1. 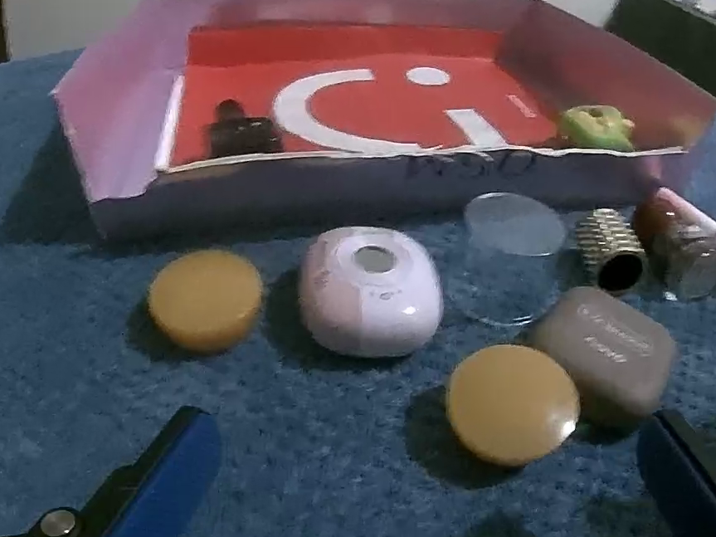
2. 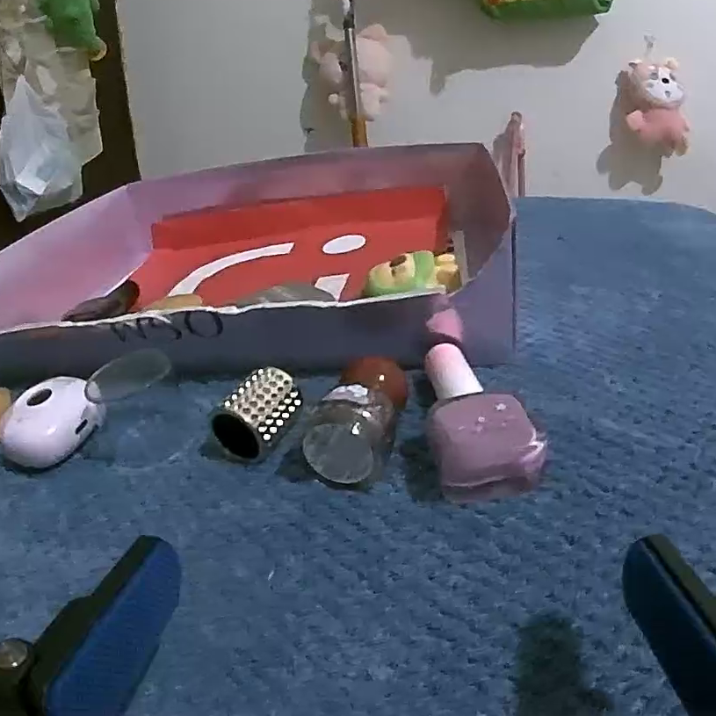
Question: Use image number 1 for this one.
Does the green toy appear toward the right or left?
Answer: right

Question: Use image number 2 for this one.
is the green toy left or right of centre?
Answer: left

